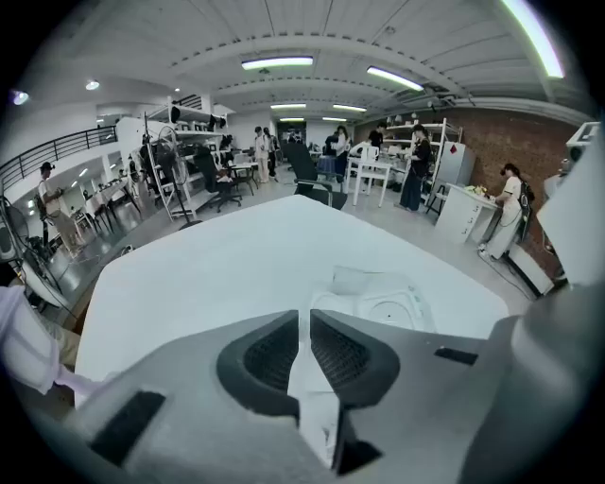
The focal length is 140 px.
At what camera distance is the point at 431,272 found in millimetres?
220

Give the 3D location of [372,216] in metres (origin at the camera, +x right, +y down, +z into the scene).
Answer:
(1.168, -0.421, 2.215)

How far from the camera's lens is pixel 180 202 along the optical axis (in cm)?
161.0

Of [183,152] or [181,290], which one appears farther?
[183,152]

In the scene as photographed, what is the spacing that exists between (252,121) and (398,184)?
557.7 cm

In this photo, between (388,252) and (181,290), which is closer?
(181,290)

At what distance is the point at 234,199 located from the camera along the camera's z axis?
8.432 ft

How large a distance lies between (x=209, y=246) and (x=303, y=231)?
22.8 centimetres

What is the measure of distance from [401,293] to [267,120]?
21.561ft

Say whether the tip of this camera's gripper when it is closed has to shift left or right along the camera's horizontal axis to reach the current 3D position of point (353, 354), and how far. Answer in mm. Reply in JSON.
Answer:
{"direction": "right", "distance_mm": 21}

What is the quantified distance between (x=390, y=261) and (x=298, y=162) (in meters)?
1.361

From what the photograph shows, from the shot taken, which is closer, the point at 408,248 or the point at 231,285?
the point at 231,285

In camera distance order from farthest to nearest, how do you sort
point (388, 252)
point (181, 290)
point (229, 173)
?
point (229, 173)
point (388, 252)
point (181, 290)

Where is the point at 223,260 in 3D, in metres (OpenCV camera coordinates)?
(-0.158, 0.038, 0.263)

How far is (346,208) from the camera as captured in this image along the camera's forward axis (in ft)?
7.971

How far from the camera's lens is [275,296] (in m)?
0.203

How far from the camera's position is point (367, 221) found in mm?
2057

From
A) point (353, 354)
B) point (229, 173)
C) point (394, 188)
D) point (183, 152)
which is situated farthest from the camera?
point (394, 188)

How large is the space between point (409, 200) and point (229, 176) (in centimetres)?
359.5

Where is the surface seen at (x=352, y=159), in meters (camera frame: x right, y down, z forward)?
(0.965, -1.602, 2.480)

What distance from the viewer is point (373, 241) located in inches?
12.06

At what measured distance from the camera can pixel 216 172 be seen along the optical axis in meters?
2.241

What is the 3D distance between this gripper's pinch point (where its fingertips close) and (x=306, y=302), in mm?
91

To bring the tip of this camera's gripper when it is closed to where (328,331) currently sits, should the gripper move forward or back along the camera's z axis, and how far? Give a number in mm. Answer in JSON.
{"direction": "back", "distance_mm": 30}

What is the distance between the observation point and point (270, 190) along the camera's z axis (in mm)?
3220

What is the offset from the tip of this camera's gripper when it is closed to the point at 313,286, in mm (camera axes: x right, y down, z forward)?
(9, 18, 107)

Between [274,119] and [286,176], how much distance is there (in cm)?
274.1
